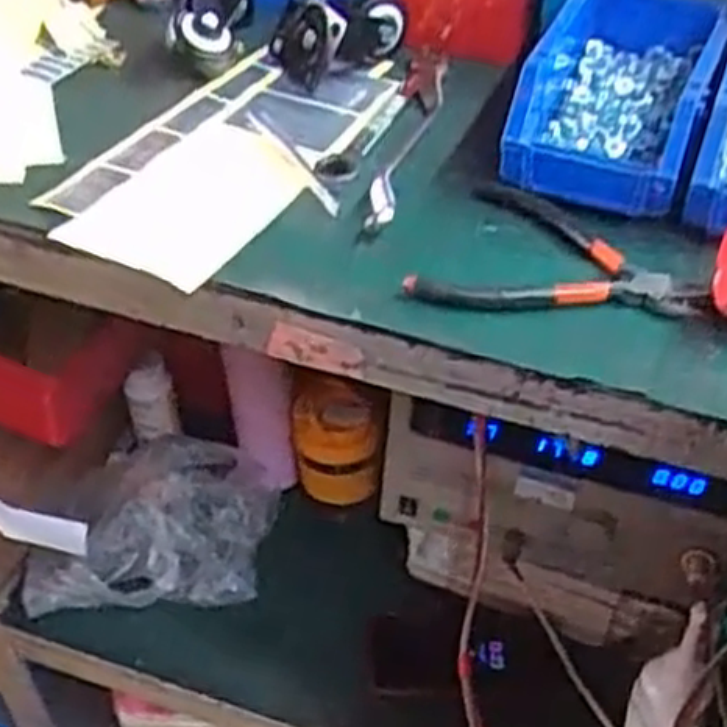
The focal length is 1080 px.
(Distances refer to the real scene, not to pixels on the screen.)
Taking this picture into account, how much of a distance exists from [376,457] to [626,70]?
1.370 ft

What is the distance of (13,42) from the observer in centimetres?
78.4

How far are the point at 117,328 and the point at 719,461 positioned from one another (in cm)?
63.5

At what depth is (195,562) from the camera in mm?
997

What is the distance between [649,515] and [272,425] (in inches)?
14.11

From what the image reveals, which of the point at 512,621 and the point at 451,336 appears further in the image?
the point at 512,621

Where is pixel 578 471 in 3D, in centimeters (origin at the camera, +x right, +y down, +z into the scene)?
(17.2, 8.7, 86.0)

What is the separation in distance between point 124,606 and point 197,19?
480 mm

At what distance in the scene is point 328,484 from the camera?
1.024 meters

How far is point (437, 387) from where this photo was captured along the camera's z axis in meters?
0.574

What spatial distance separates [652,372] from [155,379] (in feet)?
2.116

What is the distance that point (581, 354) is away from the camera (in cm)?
54.0

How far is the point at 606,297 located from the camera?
1.902 ft

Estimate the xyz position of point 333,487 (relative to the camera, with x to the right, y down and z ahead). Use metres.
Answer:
(-0.029, 0.120, 1.028)

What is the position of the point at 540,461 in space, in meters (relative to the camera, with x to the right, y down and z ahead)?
(0.143, 0.079, 0.865)

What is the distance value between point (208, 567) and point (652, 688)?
41.3 centimetres

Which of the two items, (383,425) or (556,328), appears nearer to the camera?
(556,328)

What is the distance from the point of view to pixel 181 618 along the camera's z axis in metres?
0.946

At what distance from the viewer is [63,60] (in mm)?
772

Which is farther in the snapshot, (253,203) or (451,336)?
(253,203)

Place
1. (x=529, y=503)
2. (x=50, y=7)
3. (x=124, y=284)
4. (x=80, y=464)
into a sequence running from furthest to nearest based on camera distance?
(x=80, y=464)
(x=529, y=503)
(x=50, y=7)
(x=124, y=284)

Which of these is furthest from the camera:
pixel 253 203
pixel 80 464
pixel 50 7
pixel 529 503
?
pixel 80 464

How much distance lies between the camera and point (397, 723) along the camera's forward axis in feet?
2.851
